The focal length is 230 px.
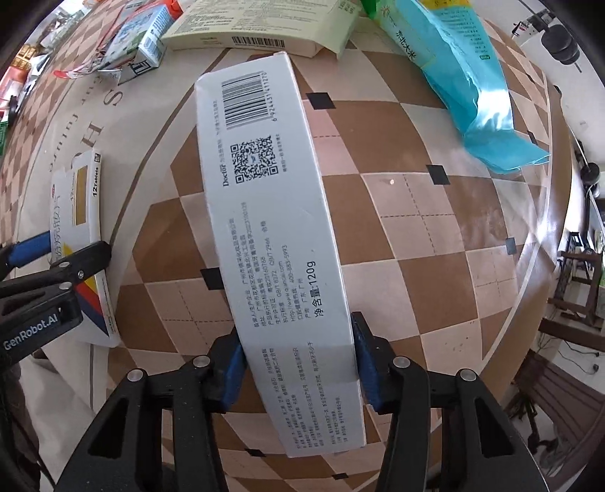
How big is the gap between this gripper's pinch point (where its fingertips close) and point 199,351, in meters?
0.087

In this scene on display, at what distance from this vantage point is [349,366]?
0.097 m

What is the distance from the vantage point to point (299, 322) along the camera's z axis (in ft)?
0.309

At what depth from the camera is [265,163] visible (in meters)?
0.088

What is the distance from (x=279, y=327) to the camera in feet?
0.312

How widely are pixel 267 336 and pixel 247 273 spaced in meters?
0.029

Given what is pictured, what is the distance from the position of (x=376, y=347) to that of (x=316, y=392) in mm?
35

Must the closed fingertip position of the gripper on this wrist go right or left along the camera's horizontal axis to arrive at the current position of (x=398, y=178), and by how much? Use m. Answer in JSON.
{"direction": "right", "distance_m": 0.070}

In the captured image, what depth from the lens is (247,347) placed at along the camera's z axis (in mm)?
96

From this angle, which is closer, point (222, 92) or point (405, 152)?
point (222, 92)

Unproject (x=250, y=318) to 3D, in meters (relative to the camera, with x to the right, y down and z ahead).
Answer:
(-0.021, 0.026, 0.096)

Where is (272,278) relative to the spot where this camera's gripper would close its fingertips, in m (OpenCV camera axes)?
(-0.012, -0.028, -0.036)

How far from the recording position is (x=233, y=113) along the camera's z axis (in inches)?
3.37

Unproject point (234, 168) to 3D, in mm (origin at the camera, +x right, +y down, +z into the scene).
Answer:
(-27, -37, 88)

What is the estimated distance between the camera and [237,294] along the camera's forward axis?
0.095m

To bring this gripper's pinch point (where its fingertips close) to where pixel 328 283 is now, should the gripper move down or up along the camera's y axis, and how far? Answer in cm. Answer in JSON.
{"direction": "up", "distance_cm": 2.6}

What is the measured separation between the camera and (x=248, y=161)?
0.088 metres

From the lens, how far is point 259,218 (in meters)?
0.091

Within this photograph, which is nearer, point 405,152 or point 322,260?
point 322,260

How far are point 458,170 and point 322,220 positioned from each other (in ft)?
0.482

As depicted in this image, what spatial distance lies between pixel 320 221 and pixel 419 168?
0.115 metres

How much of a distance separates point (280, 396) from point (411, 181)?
16.1 cm

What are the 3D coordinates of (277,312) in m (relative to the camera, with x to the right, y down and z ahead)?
(-0.009, 0.022, 0.095)

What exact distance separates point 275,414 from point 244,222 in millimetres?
94

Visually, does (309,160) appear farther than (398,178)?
No
